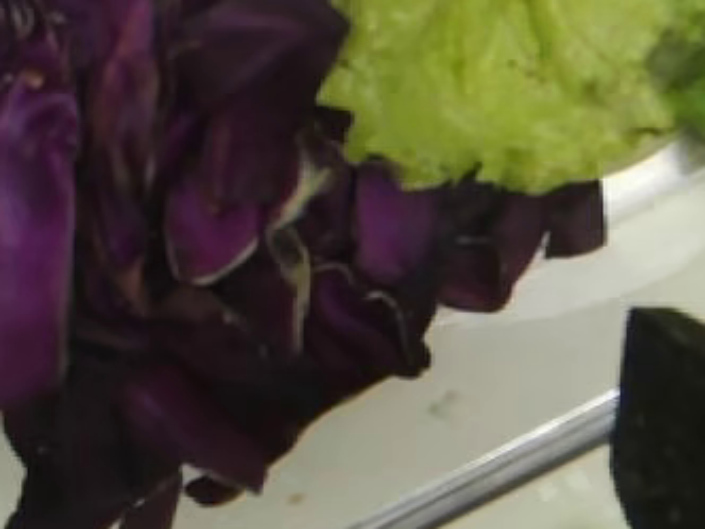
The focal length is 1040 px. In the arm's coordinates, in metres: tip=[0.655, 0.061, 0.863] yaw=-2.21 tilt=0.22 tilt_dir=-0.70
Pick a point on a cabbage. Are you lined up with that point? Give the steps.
Cabbage: at (109, 215)
Spot straight below the gripper: (214, 273)
Error right in the picture ≈ -0.017 m
Error up in the picture ≈ 0.011 m
Picture right, in the arm's axes = (cos(yaw), sin(yaw)) = (cos(-2.21), sin(-2.21)) = (-0.597, -0.803)
Picture up, in the arm's axes = (-sin(yaw), cos(yaw)) = (0.803, -0.597)
Move = error right × picture right + error up × picture up = -0.017 × (-0.597, -0.803) + 0.011 × (0.803, -0.597) = (0.019, 0.007) m
Target = tip + move = (0.655, 0.061) + (0.019, 0.007) = (0.674, 0.068) m
Length of the move = √(0.019² + 0.007²) = 0.02025 m
Lined up (within 0.02 m)? 0.02025 ≥ 0.02, so no
